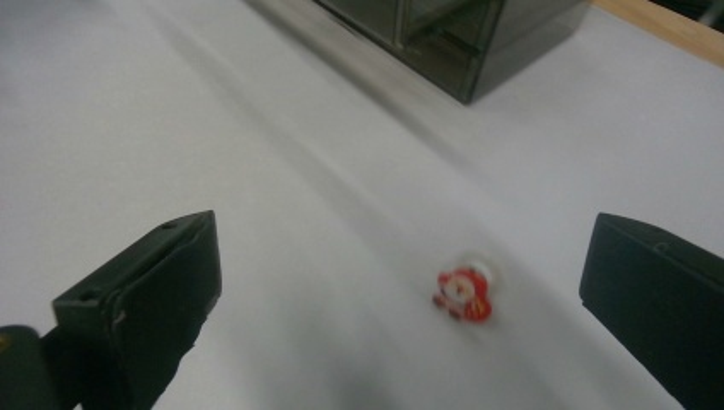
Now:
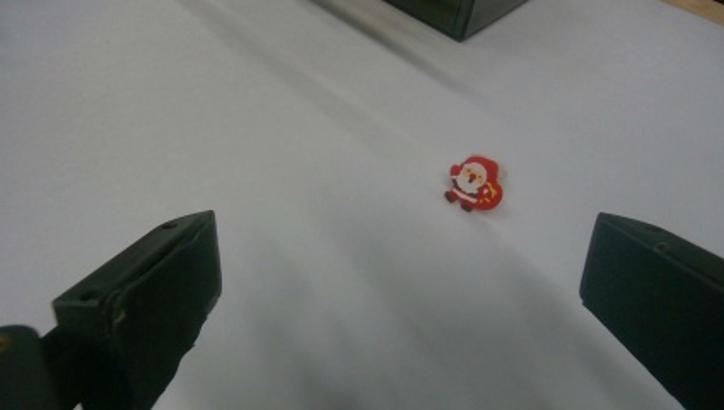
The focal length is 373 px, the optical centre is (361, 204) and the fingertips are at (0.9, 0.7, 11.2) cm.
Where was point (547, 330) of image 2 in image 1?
out of view
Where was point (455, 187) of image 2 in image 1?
[443, 295]
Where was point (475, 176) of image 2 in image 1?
[463, 289]
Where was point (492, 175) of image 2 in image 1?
[481, 290]
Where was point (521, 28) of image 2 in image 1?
[535, 86]
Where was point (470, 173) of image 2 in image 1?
[458, 285]
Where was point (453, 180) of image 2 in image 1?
[441, 288]
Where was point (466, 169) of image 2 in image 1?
[454, 280]
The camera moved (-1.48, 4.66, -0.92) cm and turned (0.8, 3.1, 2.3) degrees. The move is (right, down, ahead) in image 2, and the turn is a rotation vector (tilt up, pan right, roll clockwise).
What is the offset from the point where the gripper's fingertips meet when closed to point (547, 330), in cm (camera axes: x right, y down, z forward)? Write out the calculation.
Same point in image 1: out of view, so can't triangulate
Depth ≈ 14.0 cm
Right of the camera = (x - centre x) * depth / focal length = (547 - 361) * 14.0 / 373 = 7.0 cm
Down from the camera = (y - centre y) * depth / focal length = (330 - 204) * 14.0 / 373 = 4.7 cm
From the fingertips = (right, down, depth) - fingertips = (7.0, 4.7, 14.0) - (0.9, 0.7, 11.2) = (6.1, 4.0, 2.8) cm
Between the fingers? no
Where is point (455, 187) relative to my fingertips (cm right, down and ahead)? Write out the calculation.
Same point in image 1: (443, 295)
Lens distortion: small
Without the rotation = (443, 295) rotated by (-0.8, -3.1, -2.3) degrees = (426, 297)
Parallax in y = 297 - 187 = 110 px
Pixels from centre = 297 - 204 = 93 px
Depth = (focal length * move down - pixels from centre * move ahead) / parallax = (373 * 4.66 - 93 * (-0.92)) / 110 = (1738.18 - (-85.56)) / 110 = 1823.74 / 110 = 16.6 cm
Right of the camera = (x - centre x) * depth / focal length = (455 - 361) * 16.6 / 373 = 4.2 cm
Down from the camera = (y - centre y) * depth / focal length = (187 - 204) * 16.6 / 373 = -0.8 cm
From the fingertips = (right, down, depth) - fingertips = (4.2, -0.8, 16.6) - (0.9, 0.7, 11.2) = (3.3, -1.5, 5.4) cm
Between the fingers? no
